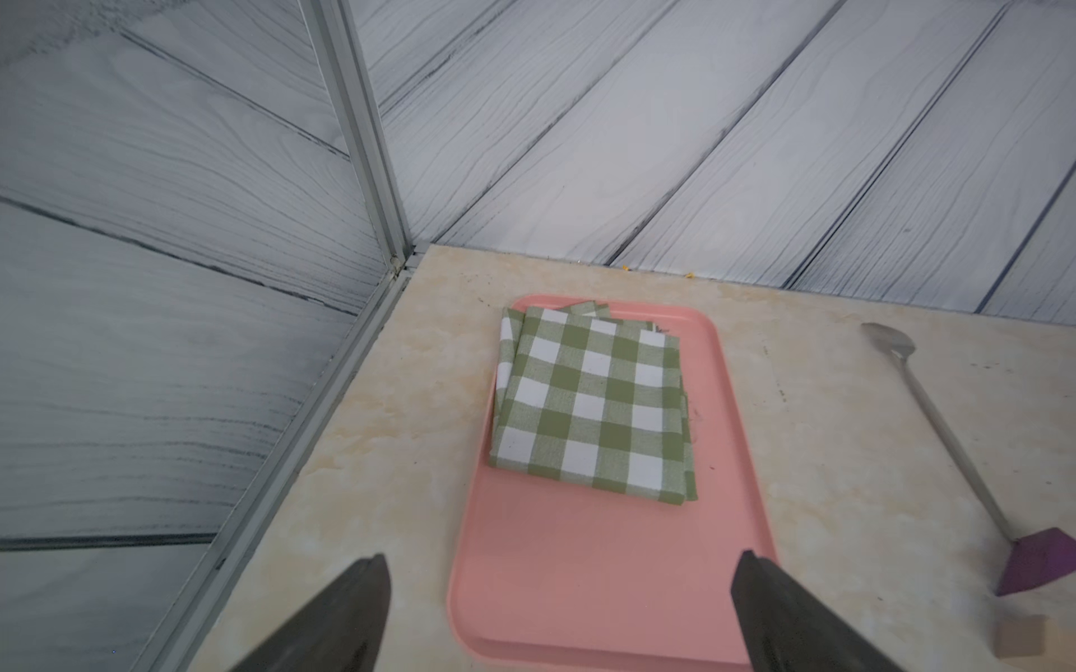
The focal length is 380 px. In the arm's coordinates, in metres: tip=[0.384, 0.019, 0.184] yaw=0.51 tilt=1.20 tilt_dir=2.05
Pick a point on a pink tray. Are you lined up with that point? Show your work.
Pink tray: at (592, 577)
Where the gripper would land if it went straight down: (526, 644)
Gap right in the picture ≈ 0.043 m
Gap up in the picture ≈ 0.033 m
Picture right, in the arm's axes = (cos(yaw), sin(yaw)) = (cos(0.51), sin(0.51)) = (0.873, 0.488)
Picture up, in the arm's axes = (-sin(yaw), cos(yaw)) = (-0.488, 0.873)
Move = gap right · picture right + gap up · picture up = 0.043 · (0.873, 0.488) + 0.033 · (-0.488, 0.873) = (0.021, 0.050) m
New position = tip + move = (0.384, 0.019) + (0.021, 0.050) = (0.405, 0.069) m
Distance to move = √(0.021² + 0.050²) = 0.054 m
Lined up (within 0.02 m)? 0.054 ≥ 0.02, so no
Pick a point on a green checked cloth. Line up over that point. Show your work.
Green checked cloth: at (592, 402)
Where the gripper would land if it went straight down: (526, 644)
Gap right in the picture ≈ 0.049 m
Gap up in the picture ≈ 0.150 m
Picture right, in the arm's axes = (cos(yaw), sin(yaw)) = (cos(0.51), sin(0.51)) = (0.873, 0.488)
Picture up, in the arm's axes = (-sin(yaw), cos(yaw)) = (-0.488, 0.873)
Move = gap right · picture right + gap up · picture up = 0.049 · (0.873, 0.488) + 0.150 · (-0.488, 0.873) = (-0.030, 0.155) m
New position = tip + move = (0.384, 0.019) + (-0.030, 0.155) = (0.354, 0.174) m
Distance to move = √((-0.030)² + 0.155²) = 0.158 m
Already lined up (within 0.02 m)? 0.158 ≥ 0.02, so no
